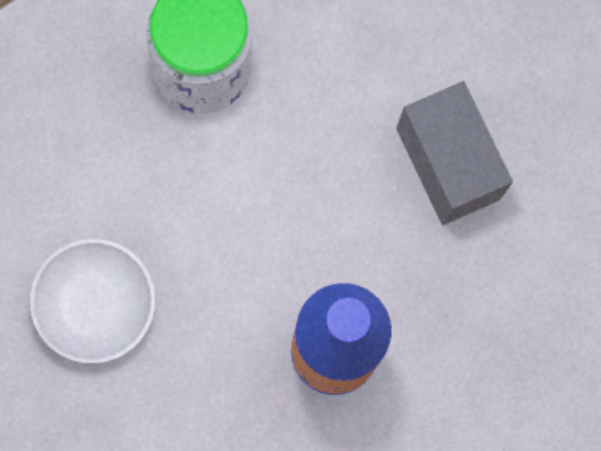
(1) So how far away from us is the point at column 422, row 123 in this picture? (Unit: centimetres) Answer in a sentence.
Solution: That's 140 centimetres.
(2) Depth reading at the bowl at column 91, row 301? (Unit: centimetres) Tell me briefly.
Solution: Somewhere near 144 centimetres.
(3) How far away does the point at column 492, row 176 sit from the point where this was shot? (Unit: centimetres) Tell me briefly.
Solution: Roughly 139 centimetres.
